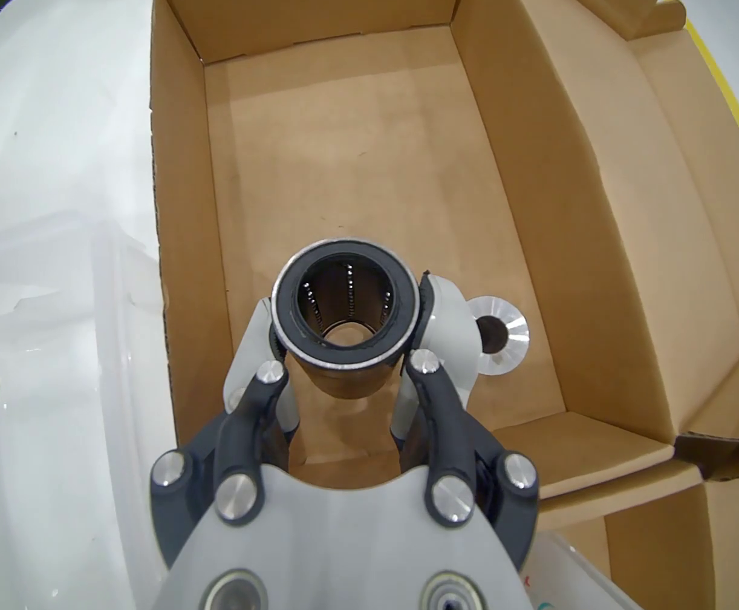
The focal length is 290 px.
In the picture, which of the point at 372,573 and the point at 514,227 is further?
the point at 514,227

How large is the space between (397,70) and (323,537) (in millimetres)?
278

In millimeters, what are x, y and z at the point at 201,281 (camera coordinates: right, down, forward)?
(-94, -13, 155)

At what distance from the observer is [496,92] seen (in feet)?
0.622

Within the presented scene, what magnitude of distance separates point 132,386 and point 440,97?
0.843 ft

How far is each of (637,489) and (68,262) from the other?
0.357 m

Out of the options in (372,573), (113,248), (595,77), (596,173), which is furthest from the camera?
(595,77)

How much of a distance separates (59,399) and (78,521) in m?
0.082

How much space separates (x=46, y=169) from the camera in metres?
0.197

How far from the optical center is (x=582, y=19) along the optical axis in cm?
18.9

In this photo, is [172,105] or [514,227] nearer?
[172,105]

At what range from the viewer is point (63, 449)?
172 mm

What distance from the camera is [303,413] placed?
180 mm

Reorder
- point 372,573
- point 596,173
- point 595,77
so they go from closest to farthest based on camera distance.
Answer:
1. point 372,573
2. point 596,173
3. point 595,77

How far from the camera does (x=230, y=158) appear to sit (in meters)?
0.200

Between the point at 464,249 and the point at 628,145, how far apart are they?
0.109 metres

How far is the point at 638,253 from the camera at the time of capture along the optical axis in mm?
135

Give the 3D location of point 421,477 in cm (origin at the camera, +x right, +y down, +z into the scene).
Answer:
(1.1, 3.8, 6.3)

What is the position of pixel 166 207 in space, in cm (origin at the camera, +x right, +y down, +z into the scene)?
(-10.1, -4.8, 13.4)

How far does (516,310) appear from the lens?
0.464ft

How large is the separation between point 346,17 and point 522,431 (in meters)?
0.312

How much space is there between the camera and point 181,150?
157mm

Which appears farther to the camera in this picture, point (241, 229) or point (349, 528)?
point (241, 229)
